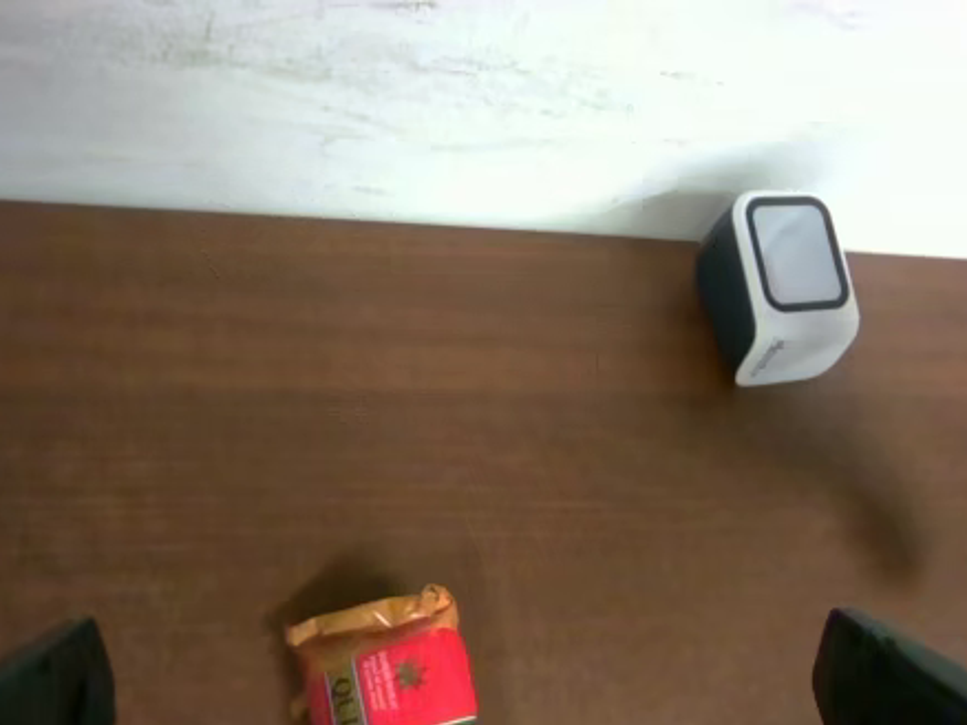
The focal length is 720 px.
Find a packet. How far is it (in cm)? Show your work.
Pixel: (389, 695)
Endpoints: (313, 723), (470, 688)
Size in pixels = √((470 − 313)² + (723 − 688)²) = 161 px
True size ≈ 7.9 cm
Distance from the camera = focal length × true size ÷ size in pixels = 720 × 7.9 ÷ 161 = 35.3 cm
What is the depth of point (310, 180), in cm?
51.2
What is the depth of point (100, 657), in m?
0.098
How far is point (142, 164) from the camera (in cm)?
48.6
